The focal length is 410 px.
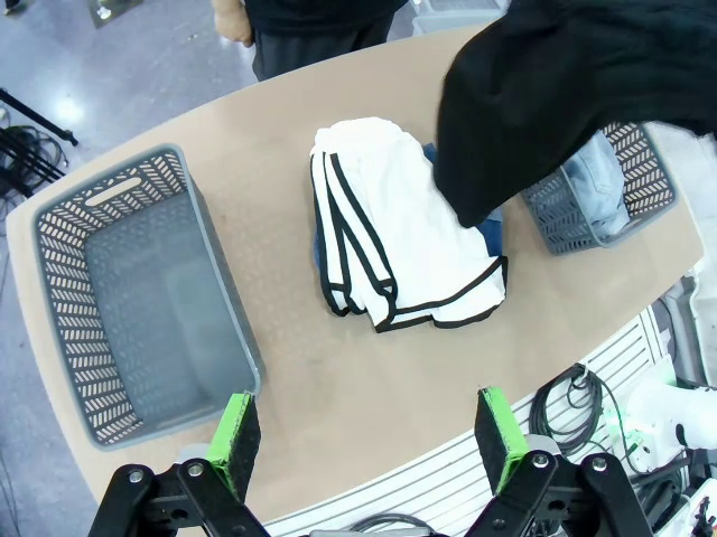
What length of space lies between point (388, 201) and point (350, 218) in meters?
0.050

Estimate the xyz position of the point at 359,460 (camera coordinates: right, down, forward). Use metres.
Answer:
(0.004, 0.256, 0.503)

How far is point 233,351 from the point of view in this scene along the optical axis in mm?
506

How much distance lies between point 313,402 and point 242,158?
1.154ft

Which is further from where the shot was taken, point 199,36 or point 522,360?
point 199,36

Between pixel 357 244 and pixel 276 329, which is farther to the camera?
pixel 276 329

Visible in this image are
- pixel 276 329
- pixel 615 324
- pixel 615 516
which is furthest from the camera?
pixel 615 324

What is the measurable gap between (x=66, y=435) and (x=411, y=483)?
0.576m

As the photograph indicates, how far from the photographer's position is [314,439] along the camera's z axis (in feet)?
1.646

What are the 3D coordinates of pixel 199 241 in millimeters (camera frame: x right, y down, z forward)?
(-212, -39, 522)

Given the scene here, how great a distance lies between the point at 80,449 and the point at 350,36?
89.2 cm

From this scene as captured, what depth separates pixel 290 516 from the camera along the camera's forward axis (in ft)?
1.996

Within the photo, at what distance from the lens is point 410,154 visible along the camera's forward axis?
0.494 m

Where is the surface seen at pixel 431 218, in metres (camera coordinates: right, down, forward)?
(0.093, -0.063, 0.489)

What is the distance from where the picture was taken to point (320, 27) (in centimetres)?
67.9

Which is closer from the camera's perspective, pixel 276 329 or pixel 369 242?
pixel 369 242

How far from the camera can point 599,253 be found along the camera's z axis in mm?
582

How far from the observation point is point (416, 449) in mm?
512

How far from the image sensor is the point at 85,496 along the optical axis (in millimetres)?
1187

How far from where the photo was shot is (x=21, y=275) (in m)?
0.488

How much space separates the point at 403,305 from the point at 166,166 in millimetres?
344

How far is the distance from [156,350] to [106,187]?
22.5 cm

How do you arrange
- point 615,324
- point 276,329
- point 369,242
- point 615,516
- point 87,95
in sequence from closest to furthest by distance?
point 615,516, point 369,242, point 276,329, point 615,324, point 87,95
